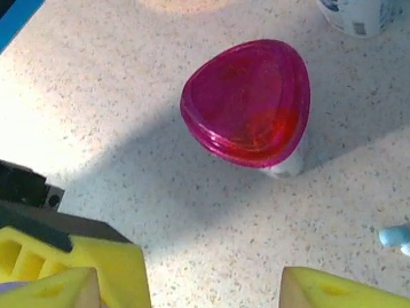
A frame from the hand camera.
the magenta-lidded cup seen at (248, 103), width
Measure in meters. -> approximately 0.093m
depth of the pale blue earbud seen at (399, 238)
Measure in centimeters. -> approximately 32.5cm
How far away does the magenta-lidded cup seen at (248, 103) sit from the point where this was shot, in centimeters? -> approximately 31.7cm
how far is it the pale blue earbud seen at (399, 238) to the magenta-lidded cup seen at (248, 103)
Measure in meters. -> approximately 0.149m
